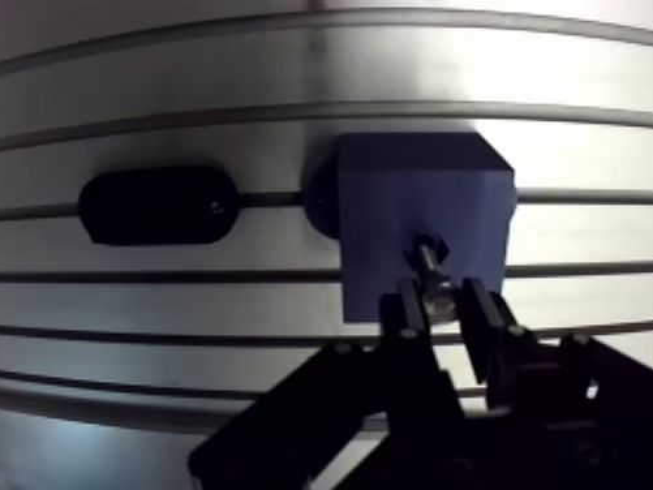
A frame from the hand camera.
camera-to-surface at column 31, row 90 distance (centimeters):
26.1
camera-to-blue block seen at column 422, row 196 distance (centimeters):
20.5
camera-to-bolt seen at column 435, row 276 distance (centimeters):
18.3
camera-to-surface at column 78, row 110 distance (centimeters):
26.6
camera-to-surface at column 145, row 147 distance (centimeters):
27.6
